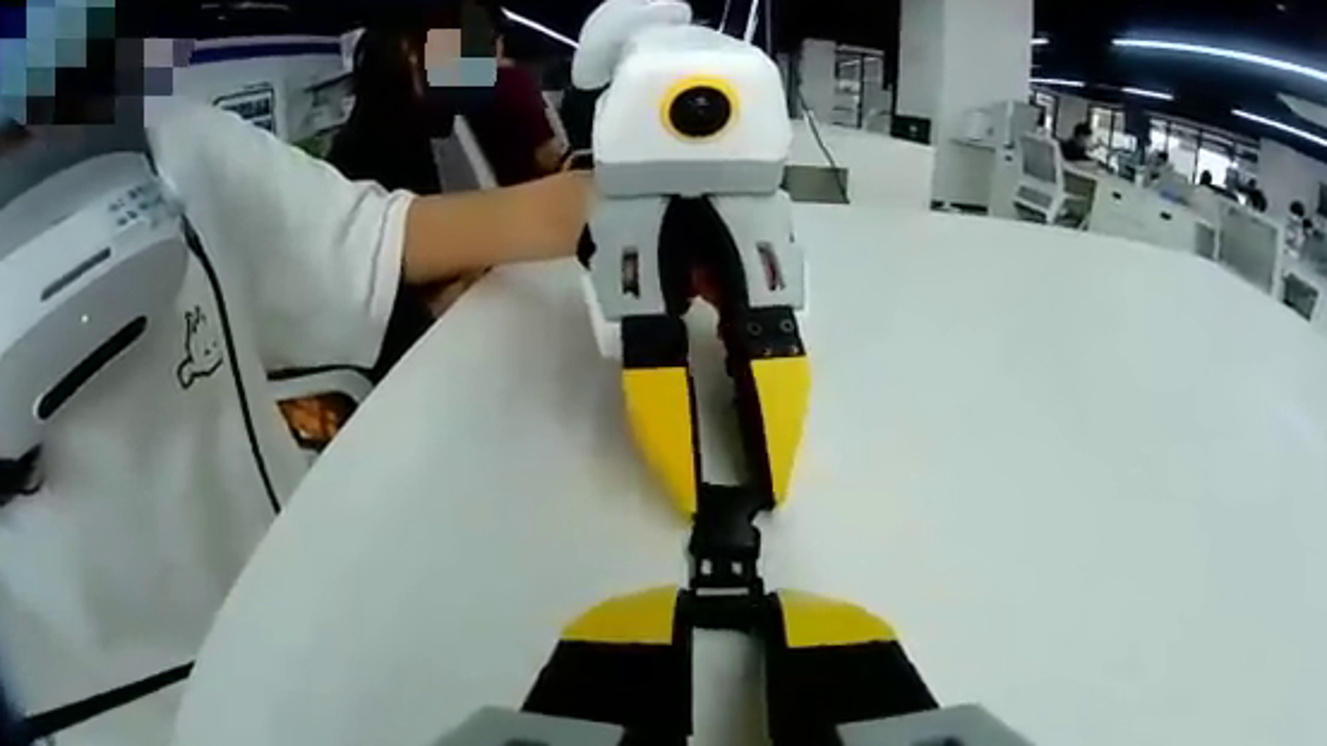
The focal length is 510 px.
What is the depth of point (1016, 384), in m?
0.224
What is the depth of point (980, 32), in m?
3.504
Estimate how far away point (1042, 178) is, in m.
2.725
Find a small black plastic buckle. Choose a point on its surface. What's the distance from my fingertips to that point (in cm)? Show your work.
Where the fingertips would meet: pixel (775, 579), depth ~ 12.8 cm
Small black plastic buckle: pixel (725, 591), depth ~ 12.7 cm
Forward = object depth - fingertip depth = 12.7 - 12.8 = -0.1 cm
Right of the fingertips ~ -1.3 cm
Down from the fingertips ~ 0.3 cm
Straight-line distance = sqrt(forward**2 + right**2 + down**2) = sqrt((-0.1)**2 + (-1.3)**2 + 0.3**2) = 1.3 cm
